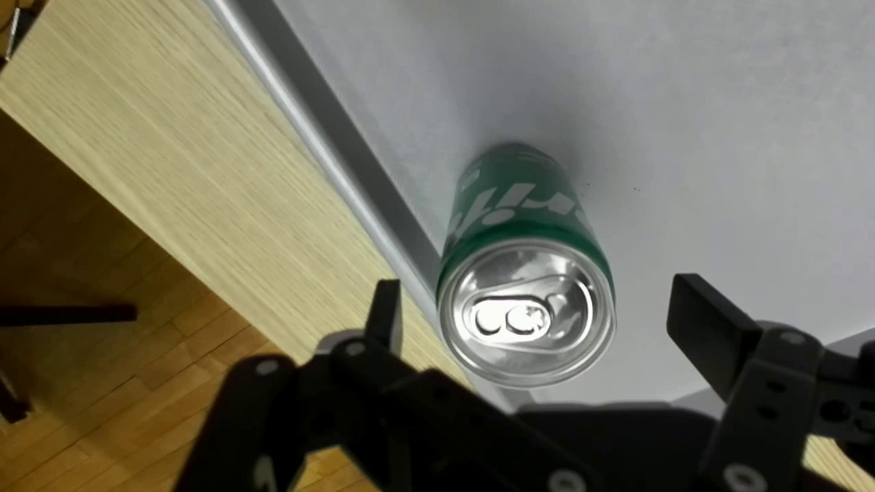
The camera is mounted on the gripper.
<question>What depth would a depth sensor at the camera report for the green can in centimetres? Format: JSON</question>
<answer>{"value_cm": 14.5}</answer>
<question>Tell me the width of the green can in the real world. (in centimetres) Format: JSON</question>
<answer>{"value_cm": 4.9}</answer>
